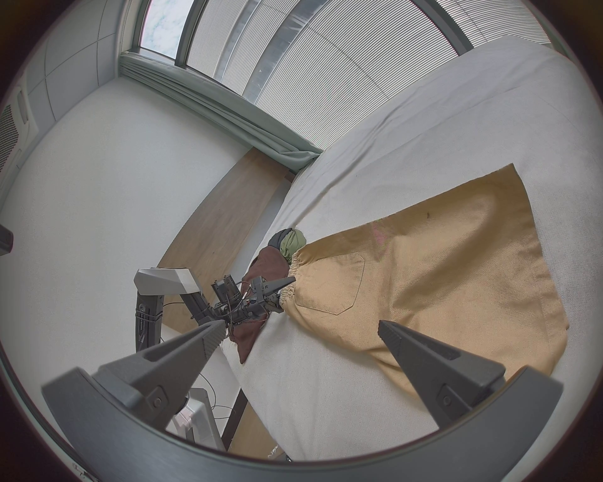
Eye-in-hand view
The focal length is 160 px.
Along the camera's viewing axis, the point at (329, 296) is 28cm out.
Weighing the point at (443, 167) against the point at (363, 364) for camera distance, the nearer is the point at (363, 364).
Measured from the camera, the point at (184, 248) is 85cm away.
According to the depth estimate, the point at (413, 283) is 17cm from the camera.
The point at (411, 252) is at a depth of 20cm.
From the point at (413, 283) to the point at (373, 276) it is 8cm.
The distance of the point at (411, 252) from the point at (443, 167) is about 20cm.
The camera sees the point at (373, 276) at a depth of 25cm.
